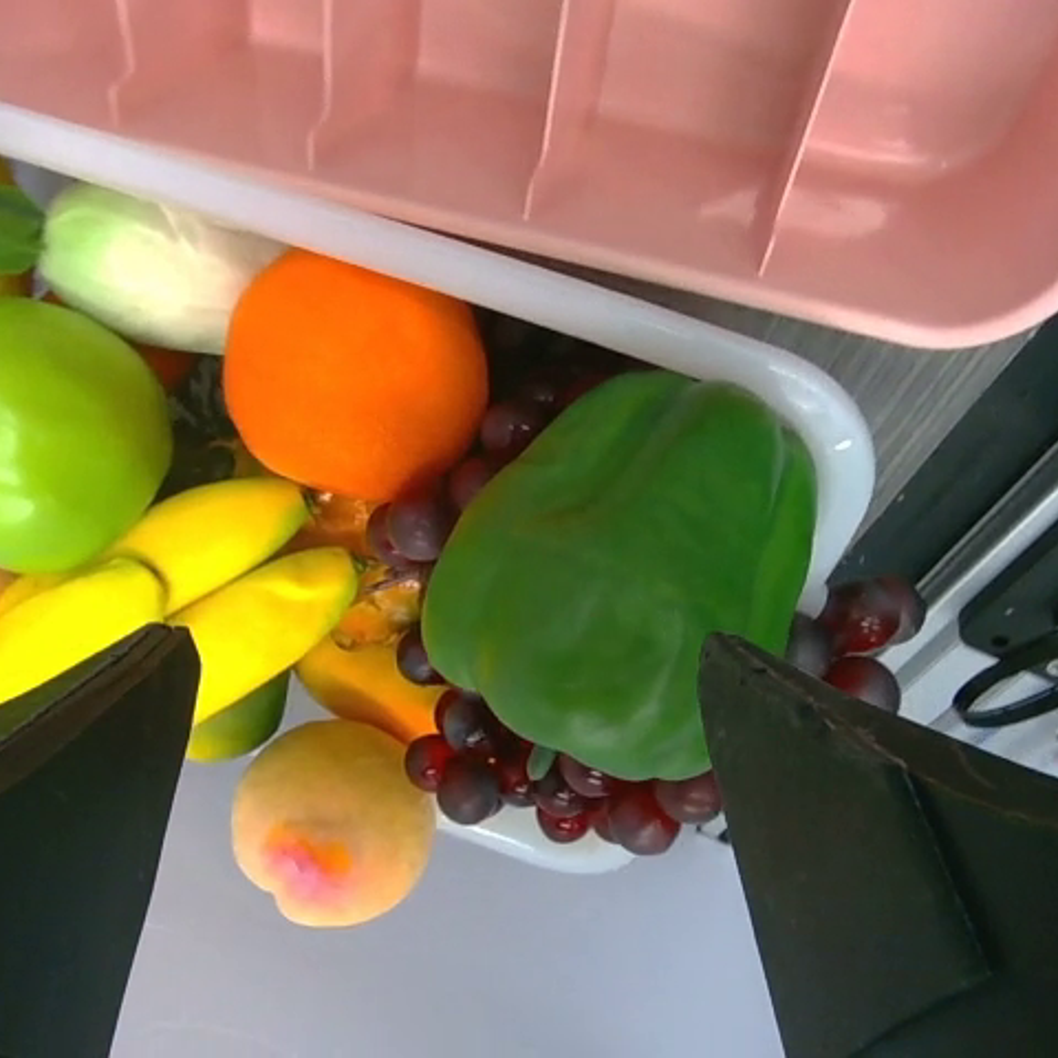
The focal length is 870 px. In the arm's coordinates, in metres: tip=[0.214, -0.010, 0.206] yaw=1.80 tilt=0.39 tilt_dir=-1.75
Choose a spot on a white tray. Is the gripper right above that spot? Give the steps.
White tray: at (472, 272)
Where the gripper would land: (559, 417)
Offset right in the picture ≈ -0.026 m
Offset up in the picture ≈ 0.026 m
Picture right, in the arm's axes = (cos(yaw), sin(yaw)) = (cos(1.80), sin(1.80)) = (-0.227, 0.974)
Picture up, in the arm's axes = (-sin(yaw), cos(yaw)) = (-0.974, -0.227)
Move = offset right × picture right + offset up × picture up = -0.026 × (-0.227, 0.974) + 0.026 × (-0.974, -0.227) = (-0.019, -0.031) m
New position = tip + move = (0.214, -0.010) + (-0.019, -0.031) = (0.195, -0.041) m
Distance to move = √((-0.019)² + (-0.031)²) = 0.036 m
Lined up (within 0.02 m)? 0.036 ≥ 0.02, so no
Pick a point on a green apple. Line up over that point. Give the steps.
Green apple: at (18, 428)
Where the gripper would land: (559, 417)
Offset right in the picture ≈ -0.138 m
Offset up in the picture ≈ -0.019 m
Picture right, in the arm's axes = (cos(yaw), sin(yaw)) = (cos(1.80), sin(1.80)) = (-0.227, 0.974)
Picture up, in the arm's axes = (-sin(yaw), cos(yaw)) = (-0.974, -0.227)
Move = offset right × picture right + offset up × picture up = -0.138 × (-0.227, 0.974) + (-0.019) × (-0.974, -0.227) = (0.050, -0.130) m
New position = tip + move = (0.214, -0.010) + (0.050, -0.130) = (0.264, -0.140) m
Distance to move = √(0.050² + (-0.130)²) = 0.139 m
Lined up before the move (within 0.02 m)? 0.139 ≥ 0.02, so no
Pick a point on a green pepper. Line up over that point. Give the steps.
Green pepper: at (616, 563)
Where the gripper would land: (559, 417)
Offset right in the picture ≈ 0.023 m
Offset up in the picture ≈ -0.006 m
Picture right, in the arm's axes = (cos(yaw), sin(yaw)) = (cos(1.80), sin(1.80)) = (-0.227, 0.974)
Picture up, in the arm's axes = (-sin(yaw), cos(yaw)) = (-0.974, -0.227)
Move = offset right × picture right + offset up × picture up = 0.023 × (-0.227, 0.974) + (-0.006) × (-0.974, -0.227) = (0.001, 0.024) m
New position = tip + move = (0.214, -0.010) + (0.001, 0.024) = (0.215, 0.014) m
Distance to move = √(0.001² + 0.024²) = 0.024 m
Lined up before the move (within 0.02 m)? 0.024 ≥ 0.02, so no
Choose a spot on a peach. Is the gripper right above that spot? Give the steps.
Peach: at (333, 821)
Where the gripper would land: (559, 417)
Offset right in the picture ≈ -0.059 m
Offset up in the picture ≈ -0.164 m
Picture right, in the arm's axes = (cos(yaw), sin(yaw)) = (cos(1.80), sin(1.80)) = (-0.227, 0.974)
Picture up, in the arm's axes = (-sin(yaw), cos(yaw)) = (-0.974, -0.227)
Move = offset right × picture right + offset up × picture up = -0.059 × (-0.227, 0.974) + (-0.164) × (-0.974, -0.227) = (0.173, -0.020) m
New position = tip + move = (0.214, -0.010) + (0.173, -0.020) = (0.387, -0.030) m
Distance to move = √(0.173² + (-0.020)²) = 0.174 m
Lined up (within 0.02 m)? 0.174 ≥ 0.02, so no
